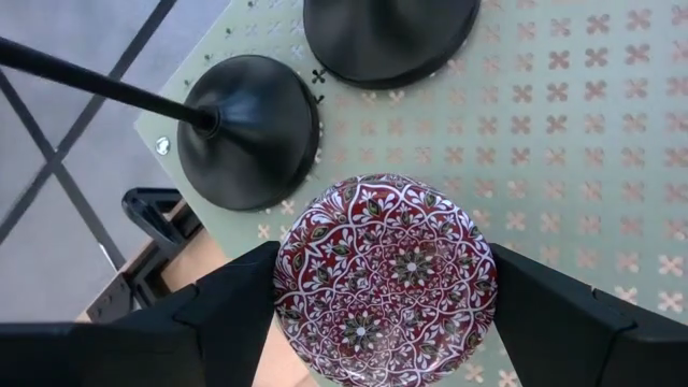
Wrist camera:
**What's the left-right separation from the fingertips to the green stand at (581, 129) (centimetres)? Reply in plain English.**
About 6.7 centimetres right, I think.

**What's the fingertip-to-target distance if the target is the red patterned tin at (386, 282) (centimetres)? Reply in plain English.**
About 1.8 centimetres.

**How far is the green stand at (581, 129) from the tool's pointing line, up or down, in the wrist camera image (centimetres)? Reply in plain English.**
Target offset 3.7 centimetres up.

